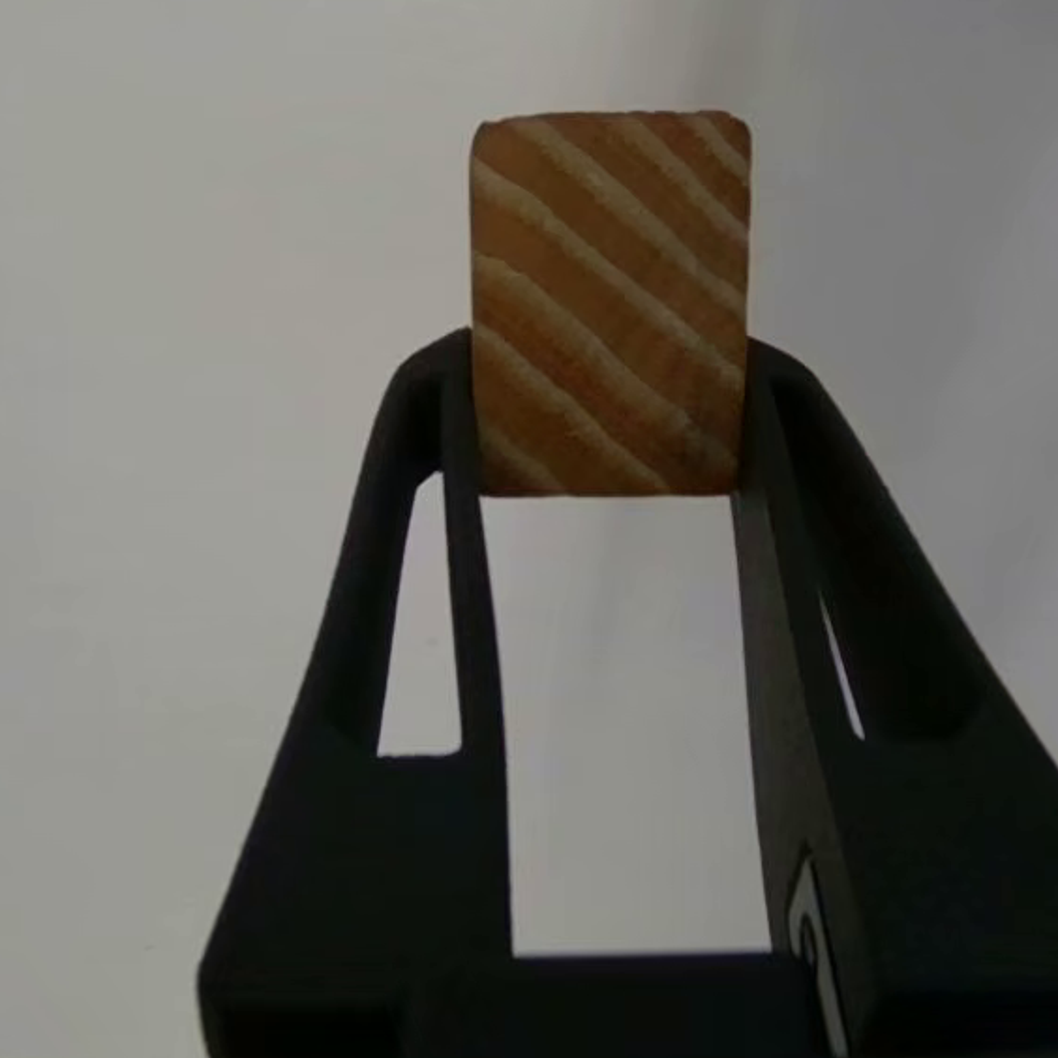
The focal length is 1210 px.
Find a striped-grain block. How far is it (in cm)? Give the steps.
Position in the image: (608, 192)
Endpoints: (610, 113), (610, 494)
Size in pixels = 494 - 113 = 381 px
Real size: about 3.4 cm
Distance from the camera = focal length * real size / size in pixels = 1210 * 3.4 / 381 = 10.8 cm
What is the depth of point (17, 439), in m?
0.314
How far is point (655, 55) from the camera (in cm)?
22.9
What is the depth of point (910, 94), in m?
0.225
